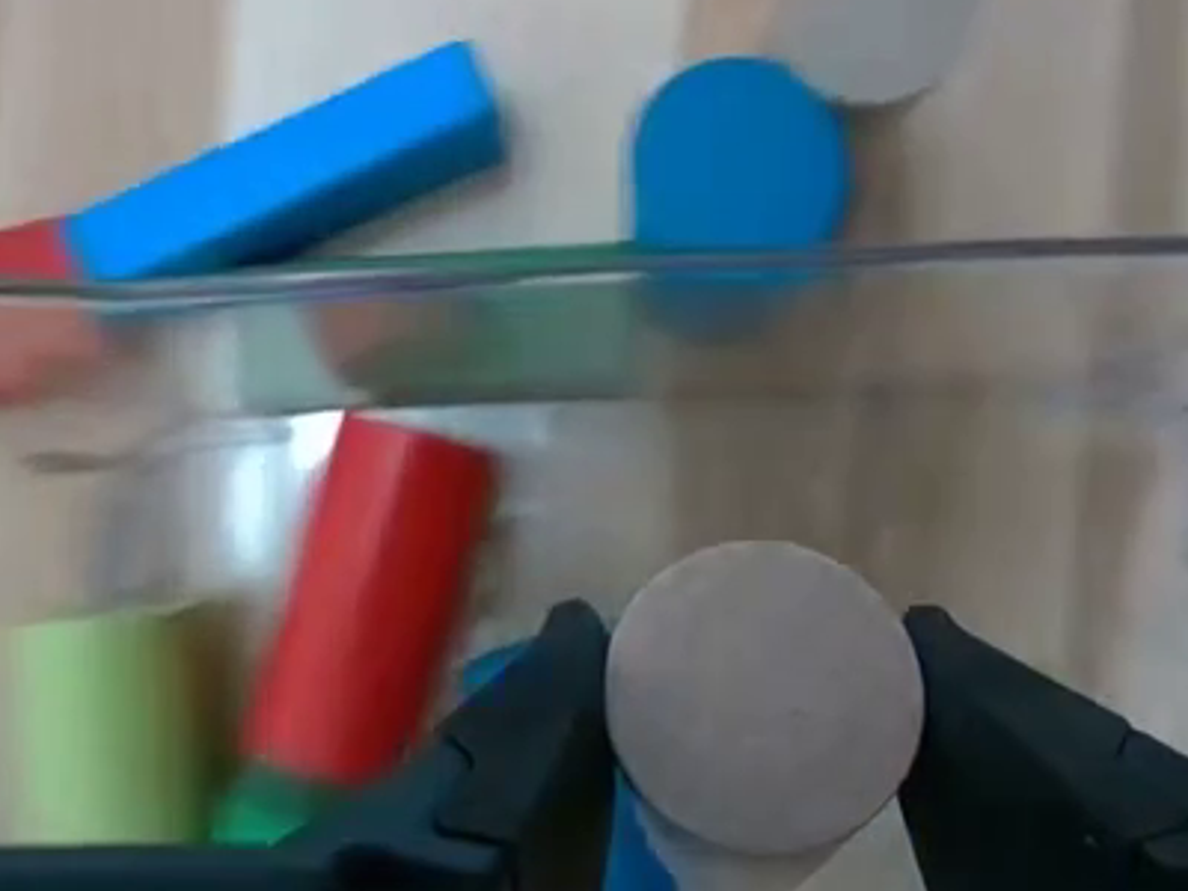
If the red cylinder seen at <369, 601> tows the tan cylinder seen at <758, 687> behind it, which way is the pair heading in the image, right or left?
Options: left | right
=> left
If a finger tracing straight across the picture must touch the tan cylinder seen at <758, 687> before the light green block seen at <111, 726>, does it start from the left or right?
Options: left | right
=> right
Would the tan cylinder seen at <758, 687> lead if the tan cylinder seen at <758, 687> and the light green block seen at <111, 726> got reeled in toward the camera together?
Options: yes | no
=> yes
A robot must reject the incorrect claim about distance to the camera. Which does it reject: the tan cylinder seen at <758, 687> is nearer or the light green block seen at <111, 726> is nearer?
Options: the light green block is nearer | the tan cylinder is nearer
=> the light green block is nearer
